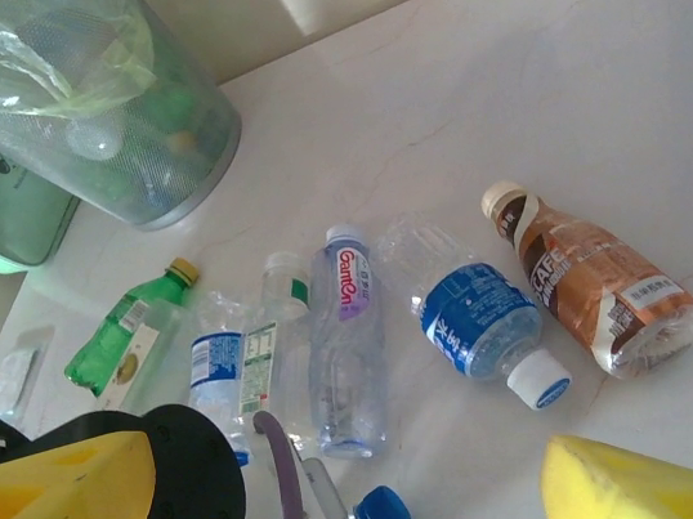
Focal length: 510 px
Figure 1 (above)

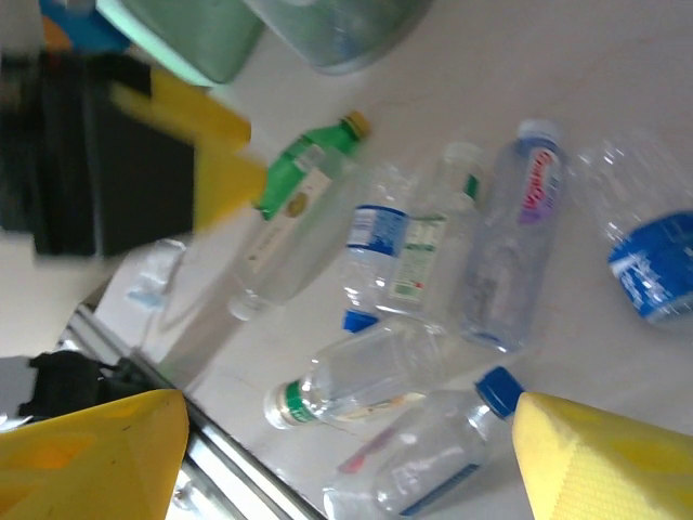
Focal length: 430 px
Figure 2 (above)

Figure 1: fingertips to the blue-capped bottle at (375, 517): 23.9 cm
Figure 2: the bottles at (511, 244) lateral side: right
